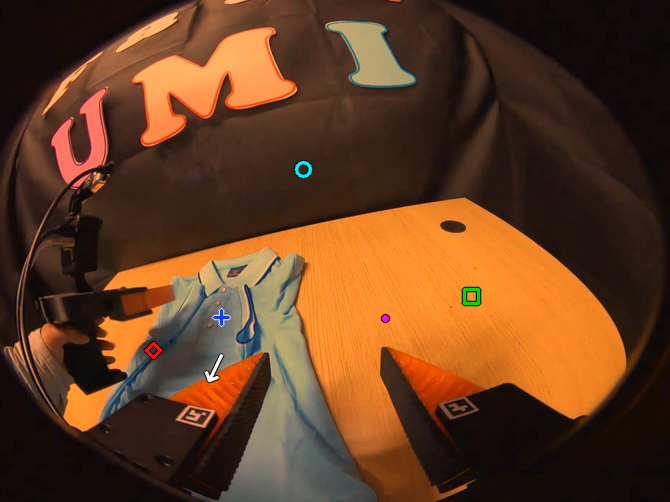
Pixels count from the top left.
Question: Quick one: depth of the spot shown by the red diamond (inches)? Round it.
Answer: approx. 9 inches

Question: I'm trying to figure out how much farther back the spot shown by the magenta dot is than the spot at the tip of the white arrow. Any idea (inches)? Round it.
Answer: approx. 7 inches

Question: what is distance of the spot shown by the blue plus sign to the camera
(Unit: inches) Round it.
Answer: approx. 12 inches

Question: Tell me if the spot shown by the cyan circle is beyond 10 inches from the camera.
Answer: yes

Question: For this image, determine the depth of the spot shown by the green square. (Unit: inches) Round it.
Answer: approx. 11 inches

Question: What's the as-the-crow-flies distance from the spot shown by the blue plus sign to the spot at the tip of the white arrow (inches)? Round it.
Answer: approx. 9 inches

